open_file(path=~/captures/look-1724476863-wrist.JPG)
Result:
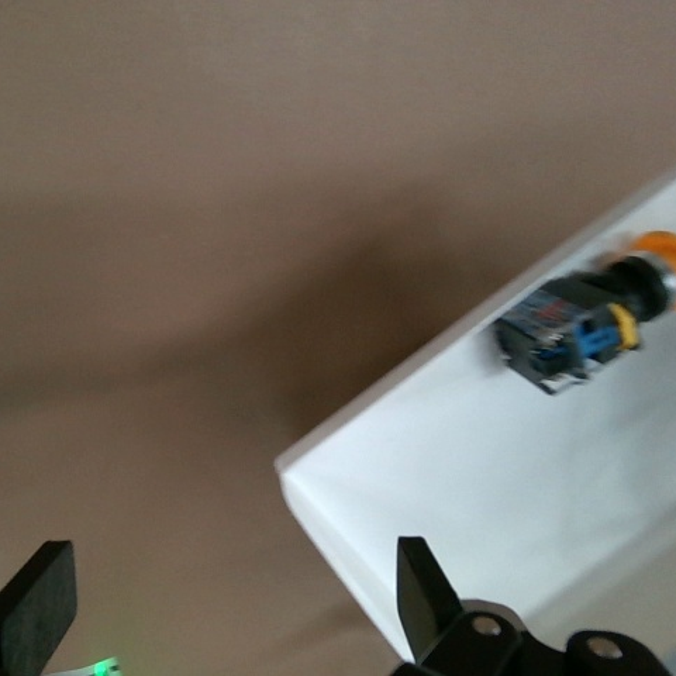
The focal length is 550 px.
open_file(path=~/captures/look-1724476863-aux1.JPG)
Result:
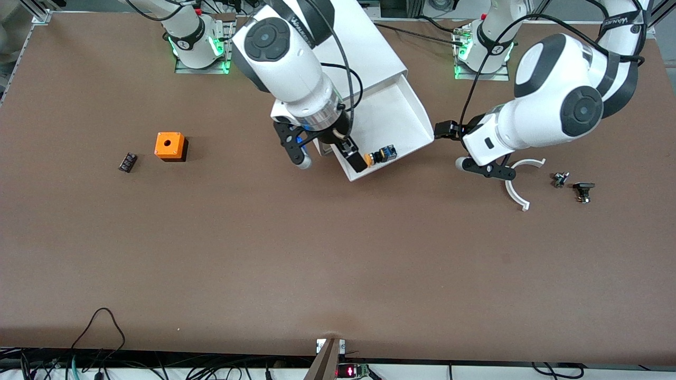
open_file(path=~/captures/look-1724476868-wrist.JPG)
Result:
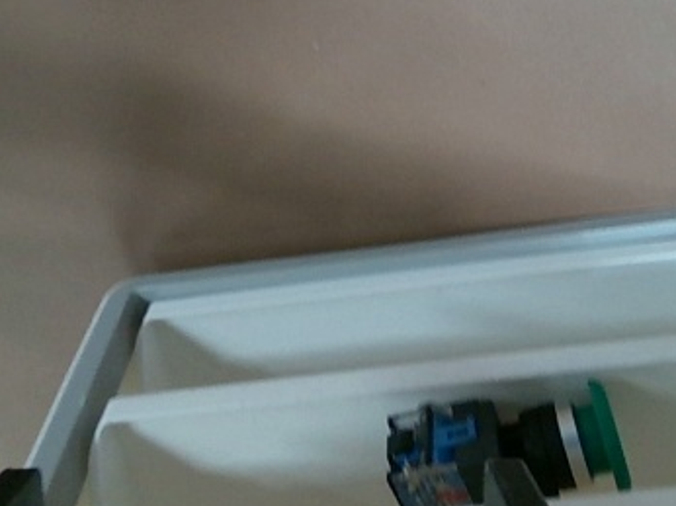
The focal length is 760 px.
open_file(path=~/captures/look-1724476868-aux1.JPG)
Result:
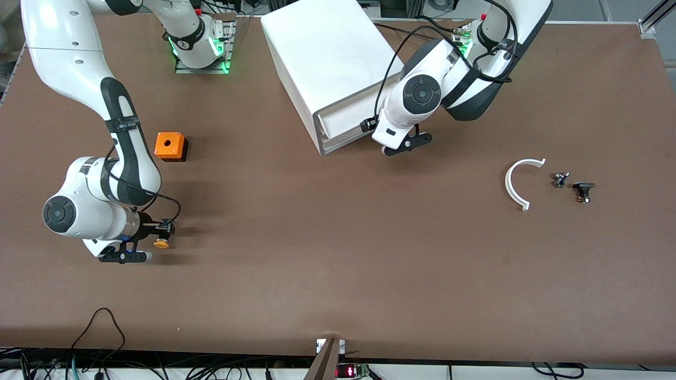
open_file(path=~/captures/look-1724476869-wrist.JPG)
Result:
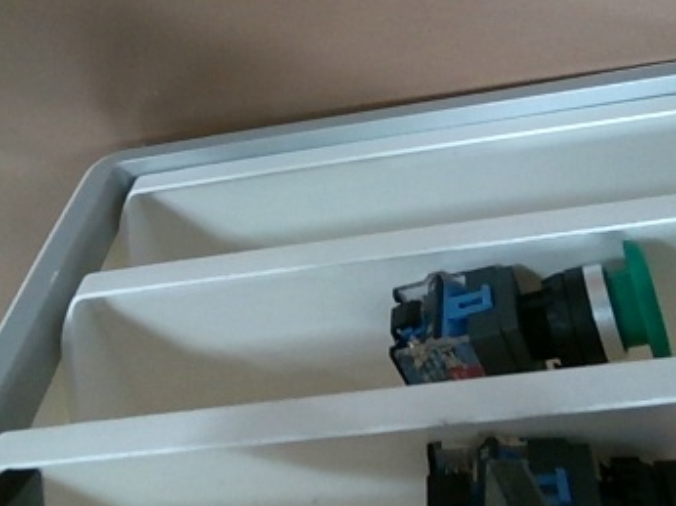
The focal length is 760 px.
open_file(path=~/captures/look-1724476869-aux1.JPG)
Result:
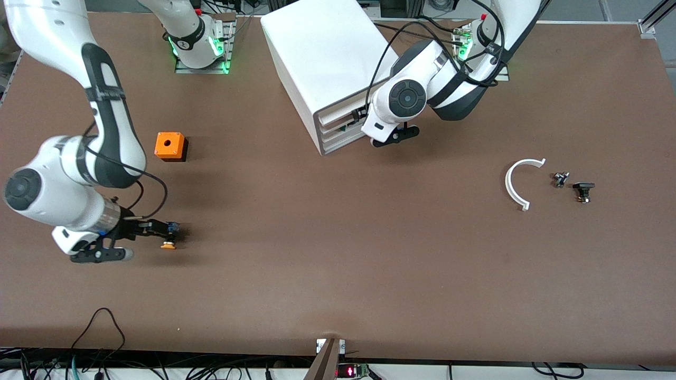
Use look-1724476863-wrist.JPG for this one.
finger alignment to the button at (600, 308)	16.2 cm right and 7.1 cm up.
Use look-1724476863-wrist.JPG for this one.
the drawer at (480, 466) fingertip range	16.6 cm.
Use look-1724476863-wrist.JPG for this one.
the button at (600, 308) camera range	25.2 cm.
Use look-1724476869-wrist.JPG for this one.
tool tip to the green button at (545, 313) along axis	5.9 cm.
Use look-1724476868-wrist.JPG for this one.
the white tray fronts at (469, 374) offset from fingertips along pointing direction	10.3 cm.
